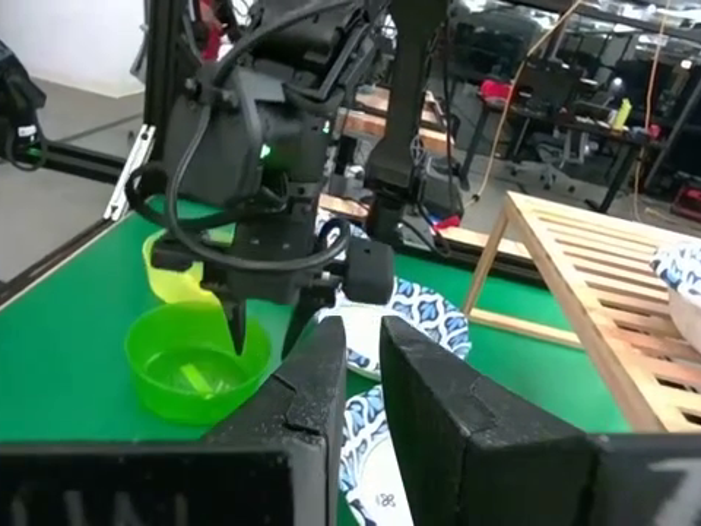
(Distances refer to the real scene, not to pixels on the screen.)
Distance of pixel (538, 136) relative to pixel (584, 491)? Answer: 479.9 centimeters
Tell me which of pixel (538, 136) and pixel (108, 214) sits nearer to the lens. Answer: Pixel (108, 214)
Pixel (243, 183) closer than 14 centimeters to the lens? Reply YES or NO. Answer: NO
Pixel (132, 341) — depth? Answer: 39.5 centimeters
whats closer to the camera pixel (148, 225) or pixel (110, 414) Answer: Pixel (110, 414)
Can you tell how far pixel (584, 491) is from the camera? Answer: 4.0 centimeters
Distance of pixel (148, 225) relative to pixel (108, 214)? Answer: 6.1 centimeters
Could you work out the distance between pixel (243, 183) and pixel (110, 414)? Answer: 23.1 centimeters
